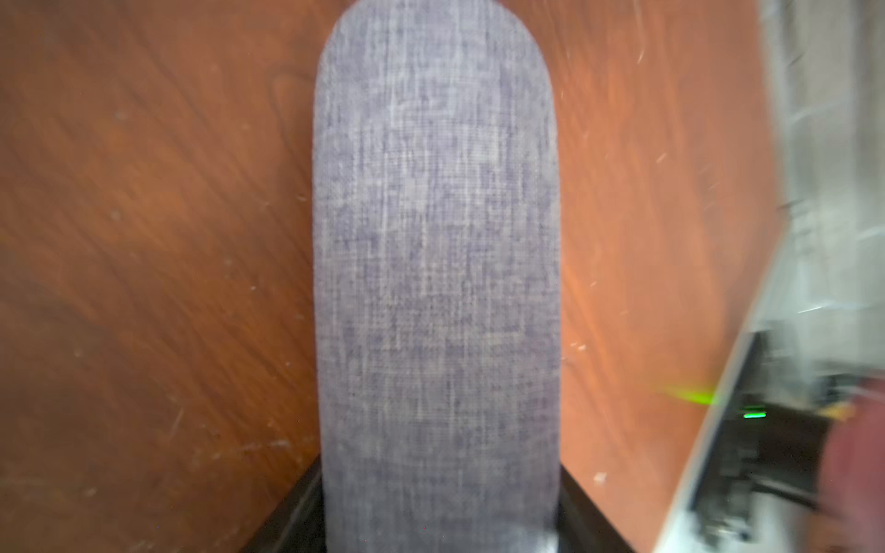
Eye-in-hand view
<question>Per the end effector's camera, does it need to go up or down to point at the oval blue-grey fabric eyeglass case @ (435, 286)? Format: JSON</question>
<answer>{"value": "up"}</answer>
